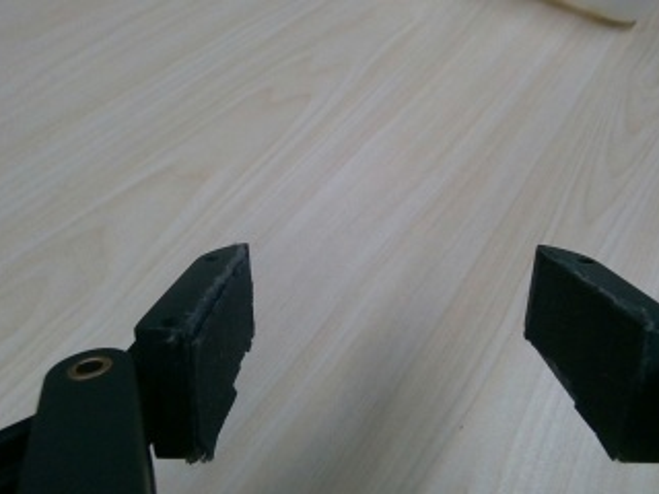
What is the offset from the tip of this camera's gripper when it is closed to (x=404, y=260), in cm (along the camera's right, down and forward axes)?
(1.9, -0.1, 9.2)

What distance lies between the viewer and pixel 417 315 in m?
0.191

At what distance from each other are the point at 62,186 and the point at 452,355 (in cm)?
19.9

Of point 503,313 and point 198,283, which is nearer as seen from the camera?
point 198,283

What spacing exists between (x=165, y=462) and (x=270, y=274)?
0.268 feet

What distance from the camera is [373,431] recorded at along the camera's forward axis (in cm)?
16.5

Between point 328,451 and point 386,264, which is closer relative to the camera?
point 328,451

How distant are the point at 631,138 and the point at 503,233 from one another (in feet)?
0.377

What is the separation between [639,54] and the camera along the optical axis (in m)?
0.298

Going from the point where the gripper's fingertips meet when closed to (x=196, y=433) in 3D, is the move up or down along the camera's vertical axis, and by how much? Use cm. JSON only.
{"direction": "down", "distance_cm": 2.2}

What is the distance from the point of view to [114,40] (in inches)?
11.25

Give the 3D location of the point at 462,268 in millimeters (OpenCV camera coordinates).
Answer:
(62, 10, 204)

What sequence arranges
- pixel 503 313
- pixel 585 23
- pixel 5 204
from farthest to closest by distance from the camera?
1. pixel 585 23
2. pixel 5 204
3. pixel 503 313

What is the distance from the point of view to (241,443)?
16.3 centimetres

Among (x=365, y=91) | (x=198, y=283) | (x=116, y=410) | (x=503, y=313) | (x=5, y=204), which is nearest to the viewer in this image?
(x=116, y=410)

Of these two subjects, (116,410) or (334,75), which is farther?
(334,75)

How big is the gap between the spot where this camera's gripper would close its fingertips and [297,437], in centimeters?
8.5

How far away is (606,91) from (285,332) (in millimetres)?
253

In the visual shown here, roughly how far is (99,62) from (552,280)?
28.5 cm

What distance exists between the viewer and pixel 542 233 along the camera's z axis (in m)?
0.215

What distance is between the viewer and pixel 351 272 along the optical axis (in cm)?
20.1

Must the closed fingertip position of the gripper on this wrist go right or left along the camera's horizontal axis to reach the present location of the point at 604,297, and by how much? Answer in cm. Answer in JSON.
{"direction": "right", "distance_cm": 3.2}

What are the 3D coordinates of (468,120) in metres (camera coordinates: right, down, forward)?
(0.081, -0.074, 0.257)

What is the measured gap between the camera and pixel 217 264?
0.089m

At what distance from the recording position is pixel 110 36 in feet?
0.945

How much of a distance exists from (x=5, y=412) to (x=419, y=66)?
27.2cm

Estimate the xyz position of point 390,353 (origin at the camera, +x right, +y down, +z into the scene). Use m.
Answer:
(0.025, 0.043, 0.182)
